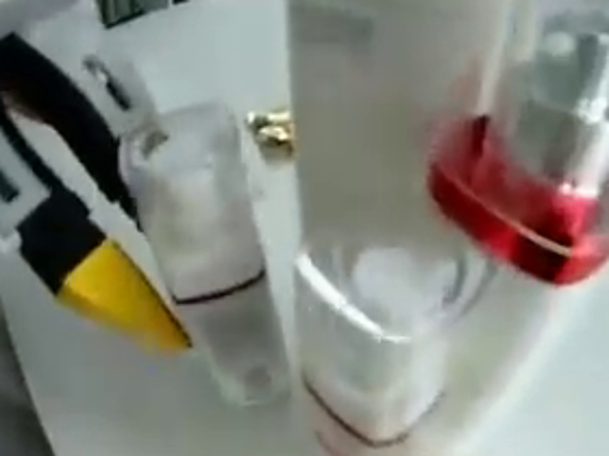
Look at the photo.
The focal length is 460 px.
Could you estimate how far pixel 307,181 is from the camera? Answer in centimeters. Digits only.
12.8
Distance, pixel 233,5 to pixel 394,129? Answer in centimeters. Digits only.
55.5
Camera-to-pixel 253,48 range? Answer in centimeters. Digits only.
44.1
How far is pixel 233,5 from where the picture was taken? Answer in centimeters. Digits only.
56.2
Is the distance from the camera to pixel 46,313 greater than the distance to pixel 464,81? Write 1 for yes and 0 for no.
1
